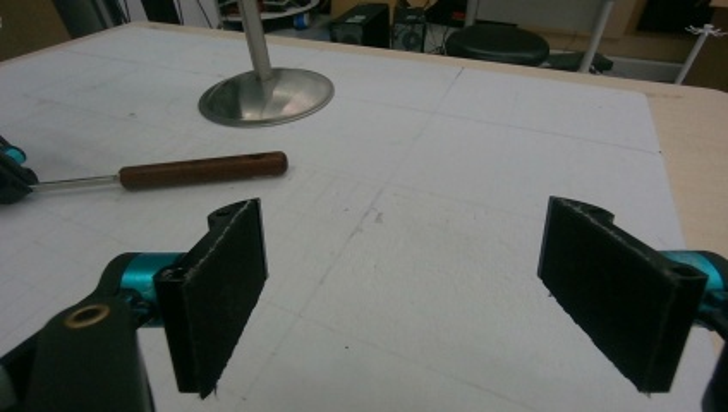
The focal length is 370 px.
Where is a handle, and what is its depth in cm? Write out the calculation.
Position in the image: (218, 169)
Edge pixels: (119, 179), (288, 162)
Size in the image = sqrt((288 - 119)**2 + (179 - 162)**2) = 170 px
Actual size ~ 12.8 cm
Distance from the camera = focal length * actual size / size in the image = 370 * 12.8 / 170 = 27.9 cm
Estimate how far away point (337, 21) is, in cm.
177.4
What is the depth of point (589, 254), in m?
0.08
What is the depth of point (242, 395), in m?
0.17
